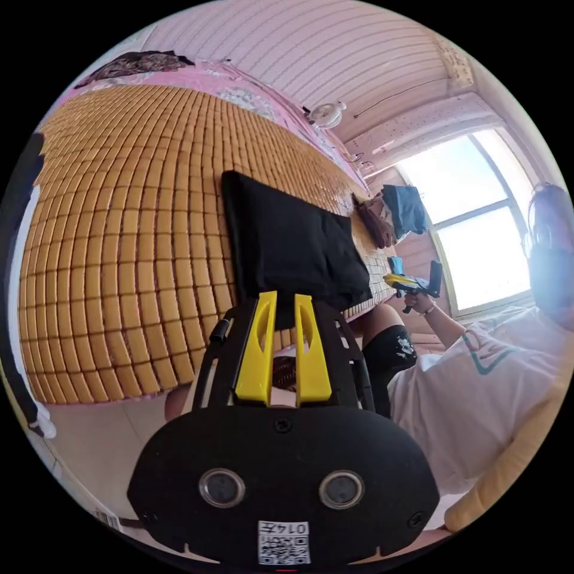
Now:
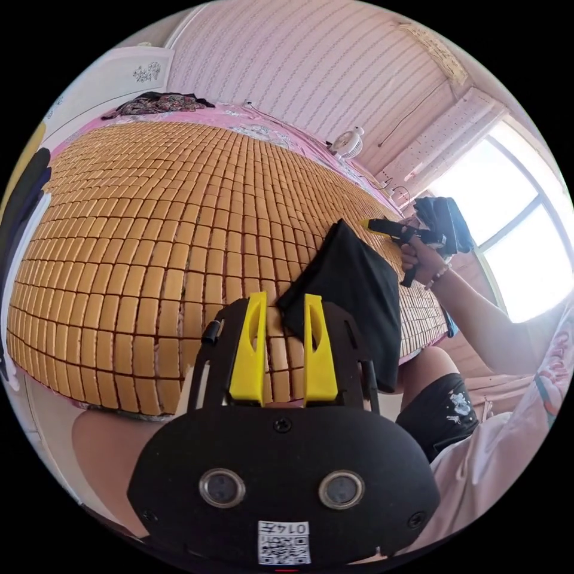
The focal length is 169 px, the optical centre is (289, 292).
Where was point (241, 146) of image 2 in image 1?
[236, 120]
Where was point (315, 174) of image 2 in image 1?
[300, 153]
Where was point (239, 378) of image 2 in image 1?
moved
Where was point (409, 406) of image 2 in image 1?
[368, 346]
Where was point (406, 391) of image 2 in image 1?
[365, 336]
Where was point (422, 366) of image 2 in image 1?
[376, 319]
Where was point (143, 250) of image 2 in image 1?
[198, 246]
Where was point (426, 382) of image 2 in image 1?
[379, 330]
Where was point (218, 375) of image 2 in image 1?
on the gripper
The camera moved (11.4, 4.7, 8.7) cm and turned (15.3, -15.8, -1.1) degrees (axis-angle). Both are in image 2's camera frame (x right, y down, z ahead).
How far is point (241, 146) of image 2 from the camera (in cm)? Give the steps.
Match in image 1: (236, 120)
Lens distortion: too large to triangulate
Depth by eye ≈ 40.5 cm
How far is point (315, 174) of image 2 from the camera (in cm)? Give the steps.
Match in image 1: (300, 153)
Lens distortion: too large to triangulate
Depth by eye ≈ 53.3 cm
